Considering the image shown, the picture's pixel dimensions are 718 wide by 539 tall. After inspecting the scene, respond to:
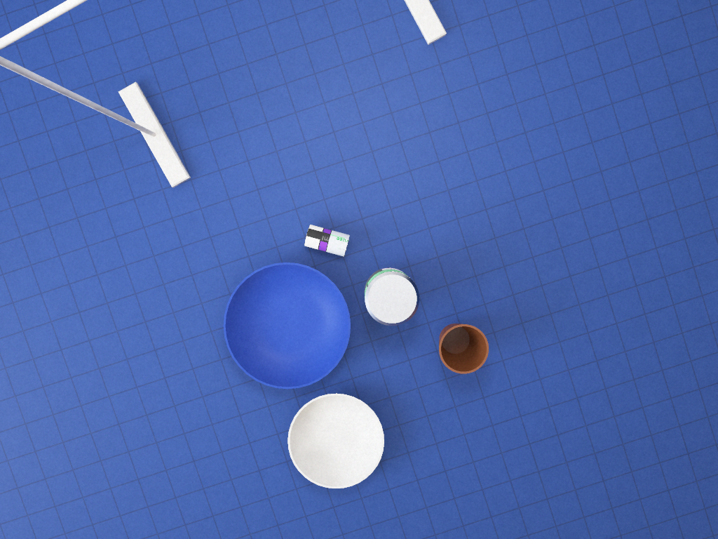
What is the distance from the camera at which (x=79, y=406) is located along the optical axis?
1.01m

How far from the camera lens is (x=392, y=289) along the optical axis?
895 millimetres

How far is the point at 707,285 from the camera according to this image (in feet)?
3.30

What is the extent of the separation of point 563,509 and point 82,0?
0.93m

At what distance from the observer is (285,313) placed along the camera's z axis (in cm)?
100.3

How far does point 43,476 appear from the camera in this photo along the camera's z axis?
102.1cm

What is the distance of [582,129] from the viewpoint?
3.256 feet

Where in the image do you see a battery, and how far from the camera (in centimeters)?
(327, 240), 96.9 centimeters

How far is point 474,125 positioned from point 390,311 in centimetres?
31.5

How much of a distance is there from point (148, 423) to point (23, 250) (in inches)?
12.72

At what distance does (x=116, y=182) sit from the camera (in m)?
1.00

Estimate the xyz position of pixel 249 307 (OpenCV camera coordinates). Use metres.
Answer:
(-0.164, 0.056, 0.996)

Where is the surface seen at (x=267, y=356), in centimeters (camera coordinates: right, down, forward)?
(-13.8, 13.2, 100.2)

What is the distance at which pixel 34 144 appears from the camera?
99.4 cm

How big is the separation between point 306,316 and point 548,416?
400 millimetres
